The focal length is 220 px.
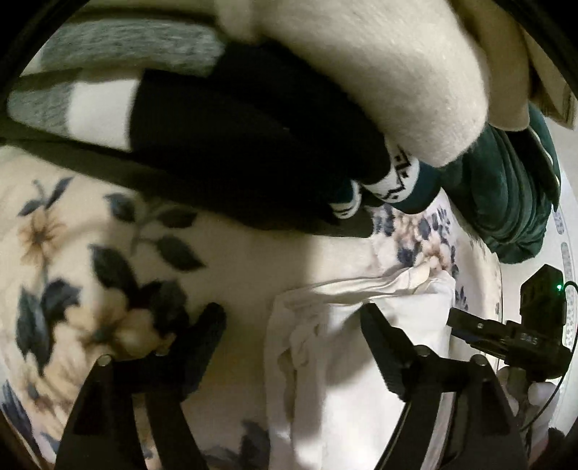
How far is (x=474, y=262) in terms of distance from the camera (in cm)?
30.2

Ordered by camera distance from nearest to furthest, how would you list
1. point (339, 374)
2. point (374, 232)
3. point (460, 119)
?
point (460, 119), point (339, 374), point (374, 232)

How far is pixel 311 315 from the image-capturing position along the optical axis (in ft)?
0.40

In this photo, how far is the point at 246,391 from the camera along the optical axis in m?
0.10

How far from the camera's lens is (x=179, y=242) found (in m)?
0.10

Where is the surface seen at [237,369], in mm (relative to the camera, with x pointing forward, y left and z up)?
(101, 28, -65)

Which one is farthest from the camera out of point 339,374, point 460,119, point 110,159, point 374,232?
point 374,232

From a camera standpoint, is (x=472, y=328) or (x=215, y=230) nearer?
(x=215, y=230)

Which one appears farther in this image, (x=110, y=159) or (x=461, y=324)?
(x=461, y=324)

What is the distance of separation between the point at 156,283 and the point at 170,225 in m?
0.03

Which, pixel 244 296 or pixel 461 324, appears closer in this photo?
pixel 244 296

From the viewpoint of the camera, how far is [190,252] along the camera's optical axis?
10.4cm

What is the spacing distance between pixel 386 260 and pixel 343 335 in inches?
3.34

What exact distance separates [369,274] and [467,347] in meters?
0.20

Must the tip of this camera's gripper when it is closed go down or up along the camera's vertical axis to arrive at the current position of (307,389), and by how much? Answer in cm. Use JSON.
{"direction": "down", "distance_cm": 4.3}

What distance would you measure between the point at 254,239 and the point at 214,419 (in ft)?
0.34

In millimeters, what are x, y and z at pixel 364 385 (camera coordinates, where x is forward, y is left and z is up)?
(120, -49, -92)

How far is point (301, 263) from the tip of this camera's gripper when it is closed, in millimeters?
25

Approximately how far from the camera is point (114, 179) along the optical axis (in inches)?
3.36

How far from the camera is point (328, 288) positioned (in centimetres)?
13.8

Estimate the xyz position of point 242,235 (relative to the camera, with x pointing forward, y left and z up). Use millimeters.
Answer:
(120, 26, 6)

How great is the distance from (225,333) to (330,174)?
9.0cm

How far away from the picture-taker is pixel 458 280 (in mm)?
244

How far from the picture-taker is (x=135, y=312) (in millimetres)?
83

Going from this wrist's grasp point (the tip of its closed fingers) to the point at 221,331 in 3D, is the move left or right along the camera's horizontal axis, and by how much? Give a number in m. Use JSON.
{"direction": "left", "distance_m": 0.032}

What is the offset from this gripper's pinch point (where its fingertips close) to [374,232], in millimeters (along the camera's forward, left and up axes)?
(43, -70, 46)

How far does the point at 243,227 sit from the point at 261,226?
0.035 feet
